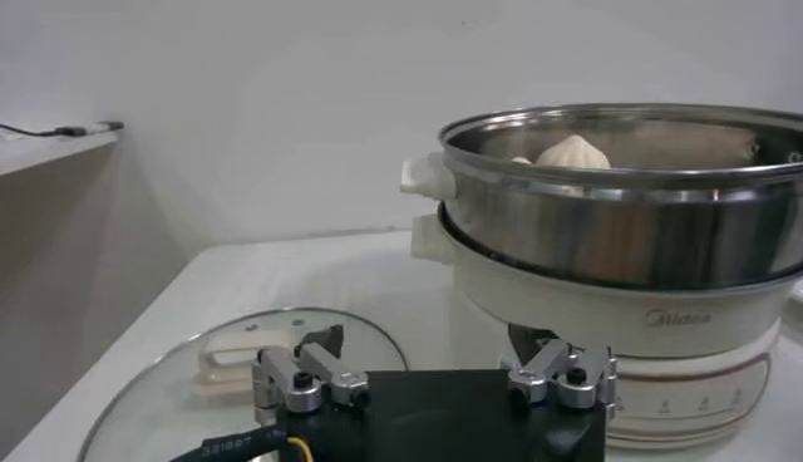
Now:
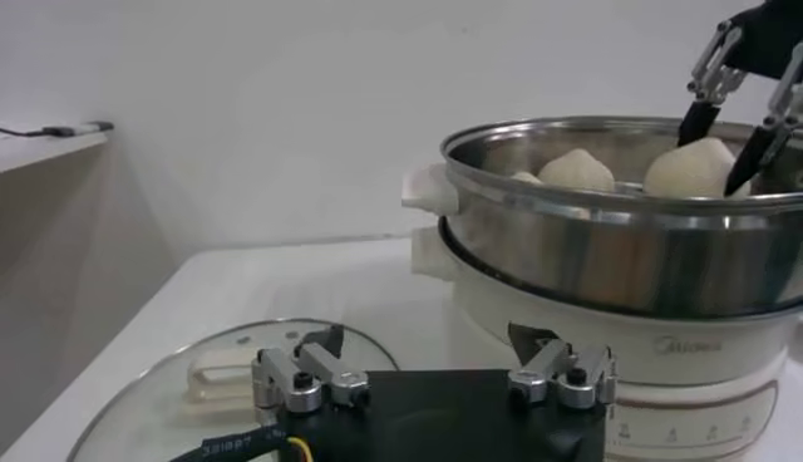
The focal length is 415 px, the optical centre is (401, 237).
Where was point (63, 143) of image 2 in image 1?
[74, 143]
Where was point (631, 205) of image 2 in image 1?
[623, 181]
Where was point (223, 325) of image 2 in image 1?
[232, 316]
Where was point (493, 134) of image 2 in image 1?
[490, 124]
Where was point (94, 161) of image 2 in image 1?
[104, 160]
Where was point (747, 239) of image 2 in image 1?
[736, 210]
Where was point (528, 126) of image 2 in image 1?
[525, 115]
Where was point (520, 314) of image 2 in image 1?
[517, 293]
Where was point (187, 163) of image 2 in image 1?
[195, 161]
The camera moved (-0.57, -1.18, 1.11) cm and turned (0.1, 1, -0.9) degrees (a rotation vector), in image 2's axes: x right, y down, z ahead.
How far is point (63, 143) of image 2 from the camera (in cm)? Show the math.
In image 1: (74, 143)
Lens distortion: small
Without the rotation = (74, 143) rotated by (-0.1, -1, 0.9) degrees = (64, 137)
Parallax in y = 137 − 143 = -6 px, too small to triangulate
Depth ≈ 55.1 cm
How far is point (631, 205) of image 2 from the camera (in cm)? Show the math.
In image 1: (623, 181)
Lens distortion: small
Without the rotation = (623, 181) rotated by (-0.1, -1, 0.9) degrees = (615, 186)
Parallax in y = 186 − 205 = -19 px
Pixels from centre = 186 − 237 = -51 px
Depth = (focal length × move down − pixels from centre × move ahead) / parallax = (415 × (-1.18) − (-51) × 1.11) / (-19) = (-489.7 − (-56.61)) / (-19) = -433.09 / (-19) = 22.8 cm
